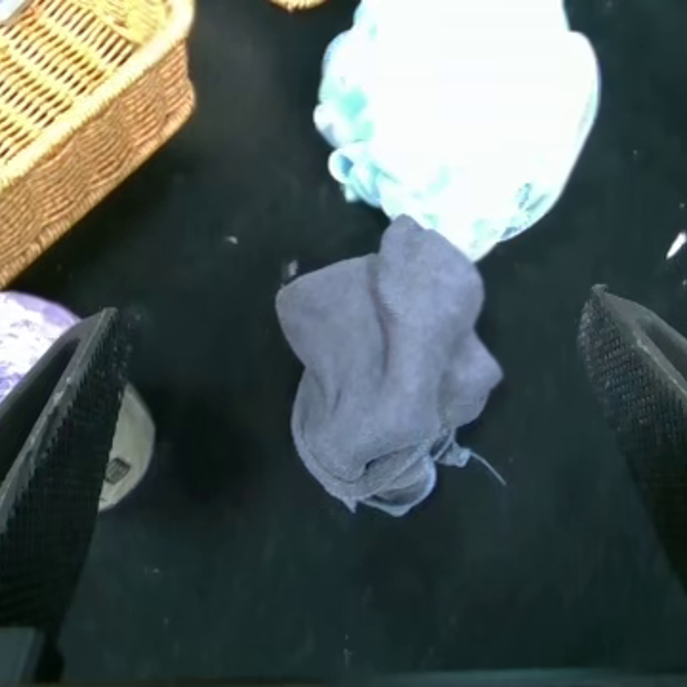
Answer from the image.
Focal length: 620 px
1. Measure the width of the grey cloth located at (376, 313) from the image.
roughly 8.7 cm
